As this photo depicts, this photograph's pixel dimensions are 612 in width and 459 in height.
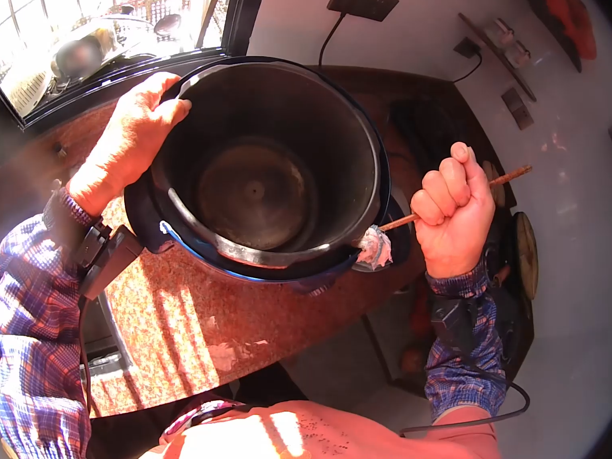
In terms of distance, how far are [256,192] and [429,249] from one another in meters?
0.25

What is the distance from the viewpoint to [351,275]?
503 mm

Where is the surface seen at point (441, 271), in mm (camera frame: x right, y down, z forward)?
(137, 43, 220)

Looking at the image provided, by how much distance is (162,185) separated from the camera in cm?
17.9

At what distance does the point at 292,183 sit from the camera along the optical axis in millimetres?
389

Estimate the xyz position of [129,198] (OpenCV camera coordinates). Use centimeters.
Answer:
(-15.9, -2.7, 18.1)

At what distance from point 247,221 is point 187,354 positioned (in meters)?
0.26

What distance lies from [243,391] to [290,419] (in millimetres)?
466

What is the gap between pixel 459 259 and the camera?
203 millimetres

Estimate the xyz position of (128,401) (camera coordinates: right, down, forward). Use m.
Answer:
(-0.327, 0.334, 0.286)

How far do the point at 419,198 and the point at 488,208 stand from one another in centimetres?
7.1

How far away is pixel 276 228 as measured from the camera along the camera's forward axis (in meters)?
0.36

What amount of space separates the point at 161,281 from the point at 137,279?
4.8 cm

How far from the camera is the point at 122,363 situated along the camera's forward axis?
1.020ft

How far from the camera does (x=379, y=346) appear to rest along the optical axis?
4.400 ft

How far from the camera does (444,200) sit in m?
0.20

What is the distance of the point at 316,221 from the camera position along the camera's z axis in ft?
1.31
